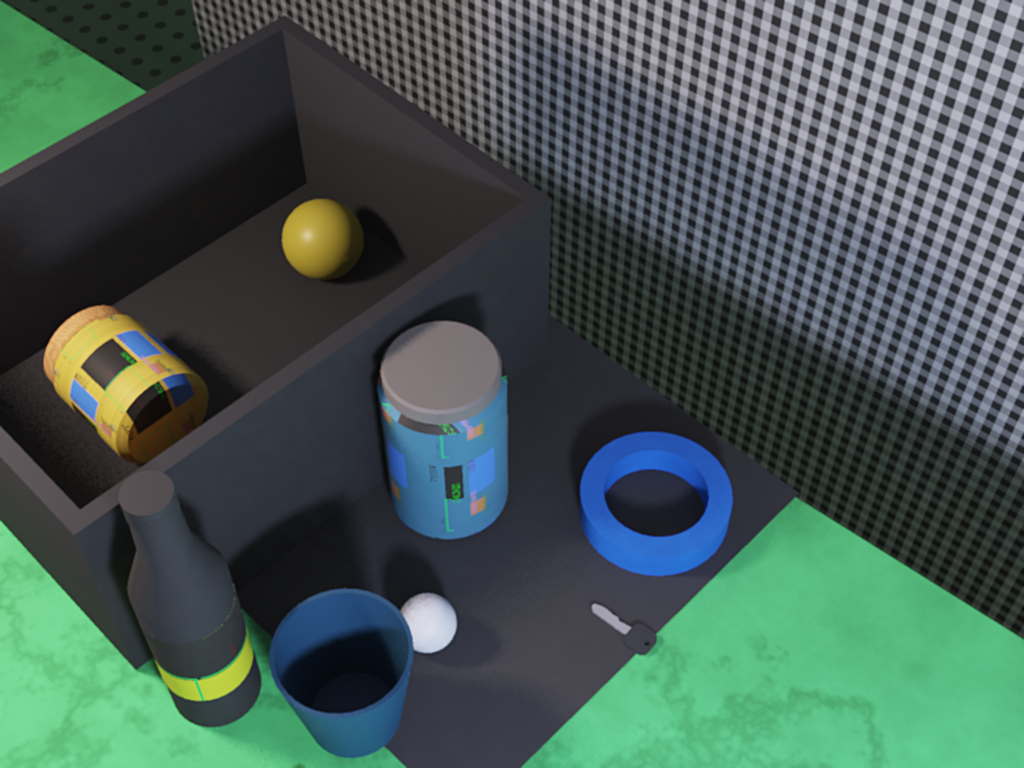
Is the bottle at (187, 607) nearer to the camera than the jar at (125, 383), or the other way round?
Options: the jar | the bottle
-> the bottle
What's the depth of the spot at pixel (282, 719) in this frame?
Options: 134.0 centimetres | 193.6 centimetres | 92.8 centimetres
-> 92.8 centimetres
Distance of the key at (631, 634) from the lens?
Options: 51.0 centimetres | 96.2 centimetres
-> 96.2 centimetres
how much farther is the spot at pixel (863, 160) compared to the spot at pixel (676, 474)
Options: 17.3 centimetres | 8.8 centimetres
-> 17.3 centimetres
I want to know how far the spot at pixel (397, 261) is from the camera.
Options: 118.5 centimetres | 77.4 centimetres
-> 118.5 centimetres
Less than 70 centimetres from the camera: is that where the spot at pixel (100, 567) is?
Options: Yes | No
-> No
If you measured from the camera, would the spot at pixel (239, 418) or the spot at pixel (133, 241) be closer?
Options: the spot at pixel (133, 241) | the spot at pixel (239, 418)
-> the spot at pixel (239, 418)
